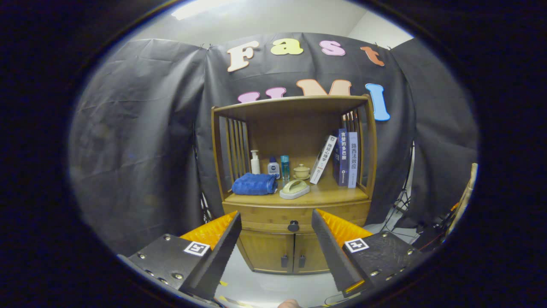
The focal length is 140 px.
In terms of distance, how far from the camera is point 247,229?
0.482 metres

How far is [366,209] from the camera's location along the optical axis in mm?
391

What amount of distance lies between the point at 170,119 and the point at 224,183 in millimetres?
530

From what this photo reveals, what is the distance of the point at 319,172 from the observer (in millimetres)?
594

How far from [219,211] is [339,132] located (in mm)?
945

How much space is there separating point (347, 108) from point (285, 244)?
0.712m

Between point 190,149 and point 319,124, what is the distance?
800 mm

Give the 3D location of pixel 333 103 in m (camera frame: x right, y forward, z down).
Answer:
(0.205, 0.436, -0.233)

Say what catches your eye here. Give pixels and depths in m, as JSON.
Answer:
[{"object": "dark round knob", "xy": [293, 226], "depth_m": 0.425}, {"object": "folded blue towel", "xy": [254, 184], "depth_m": 0.522}, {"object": "wooden cabinet", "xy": [372, 141], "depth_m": 0.378}, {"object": "handle", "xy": [294, 188], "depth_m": 0.500}, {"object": "little lidded cup", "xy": [302, 172], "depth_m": 0.663}, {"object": "countertop", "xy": [342, 195], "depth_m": 0.450}]

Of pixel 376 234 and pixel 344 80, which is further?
pixel 344 80

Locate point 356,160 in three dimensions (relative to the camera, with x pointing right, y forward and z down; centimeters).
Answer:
(30.7, 48.3, 0.2)

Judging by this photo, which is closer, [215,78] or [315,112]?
[315,112]

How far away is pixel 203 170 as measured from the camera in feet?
2.685

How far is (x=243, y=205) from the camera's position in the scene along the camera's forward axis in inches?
18.05

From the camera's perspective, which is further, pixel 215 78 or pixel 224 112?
pixel 215 78

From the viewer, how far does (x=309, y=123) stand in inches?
28.60

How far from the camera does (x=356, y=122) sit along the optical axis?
492 mm

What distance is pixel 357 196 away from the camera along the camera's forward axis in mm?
422
